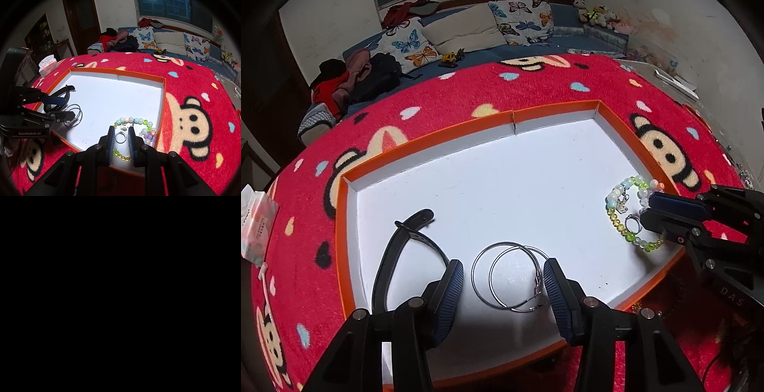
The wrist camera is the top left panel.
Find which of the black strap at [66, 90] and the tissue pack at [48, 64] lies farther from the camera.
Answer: tissue pack
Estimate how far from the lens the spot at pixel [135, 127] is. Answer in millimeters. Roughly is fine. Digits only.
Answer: 154
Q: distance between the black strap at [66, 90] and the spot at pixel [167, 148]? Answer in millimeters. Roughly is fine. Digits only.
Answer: 276
